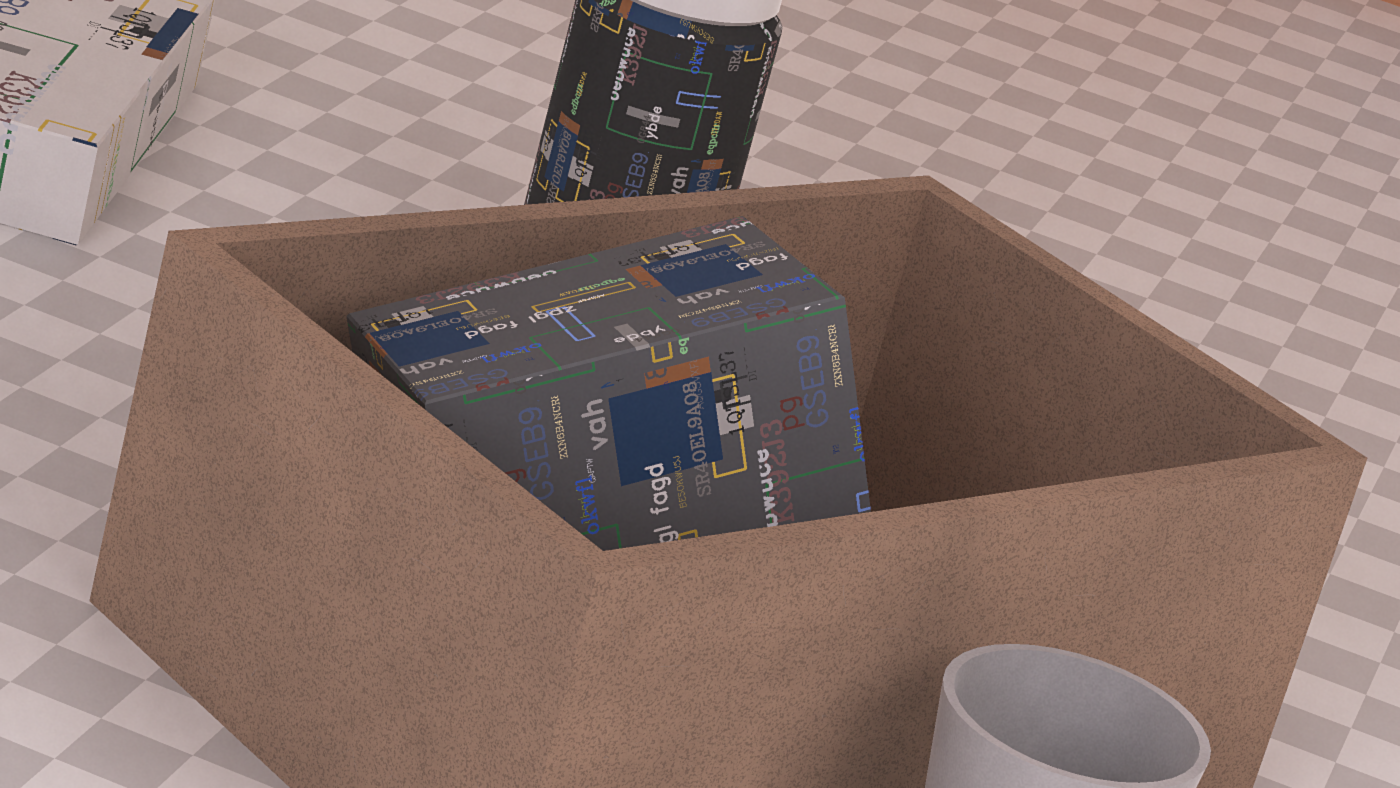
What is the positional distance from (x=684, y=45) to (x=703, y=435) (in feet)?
0.947

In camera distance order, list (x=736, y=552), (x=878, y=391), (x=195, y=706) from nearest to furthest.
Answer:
(x=736, y=552) → (x=195, y=706) → (x=878, y=391)

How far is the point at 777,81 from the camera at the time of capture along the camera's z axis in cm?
178.2

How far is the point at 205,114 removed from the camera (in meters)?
1.582

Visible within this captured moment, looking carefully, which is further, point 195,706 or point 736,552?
point 195,706

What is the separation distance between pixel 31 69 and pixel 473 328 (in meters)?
0.370

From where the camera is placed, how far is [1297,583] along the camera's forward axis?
1.241 metres

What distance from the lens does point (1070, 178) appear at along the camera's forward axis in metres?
1.763

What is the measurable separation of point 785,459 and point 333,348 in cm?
13.3

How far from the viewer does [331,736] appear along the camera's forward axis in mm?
1127

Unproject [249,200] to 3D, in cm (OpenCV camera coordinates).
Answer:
(-16.5, -7.1, 151.6)

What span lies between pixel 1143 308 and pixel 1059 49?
1.002 ft

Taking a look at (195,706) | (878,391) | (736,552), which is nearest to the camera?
(736,552)

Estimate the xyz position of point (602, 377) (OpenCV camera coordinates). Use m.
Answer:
(-0.027, -0.004, 1.132)

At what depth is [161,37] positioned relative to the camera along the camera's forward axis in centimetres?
153.5

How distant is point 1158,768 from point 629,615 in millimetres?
164

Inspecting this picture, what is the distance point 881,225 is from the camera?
1343 millimetres

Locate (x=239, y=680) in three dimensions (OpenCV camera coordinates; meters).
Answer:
(-0.129, 0.080, 1.157)

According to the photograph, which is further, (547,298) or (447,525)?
(547,298)

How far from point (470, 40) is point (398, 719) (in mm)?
672

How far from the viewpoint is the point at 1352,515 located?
4.940ft

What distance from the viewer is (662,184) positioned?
1.427 m

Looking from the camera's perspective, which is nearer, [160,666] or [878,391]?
[160,666]
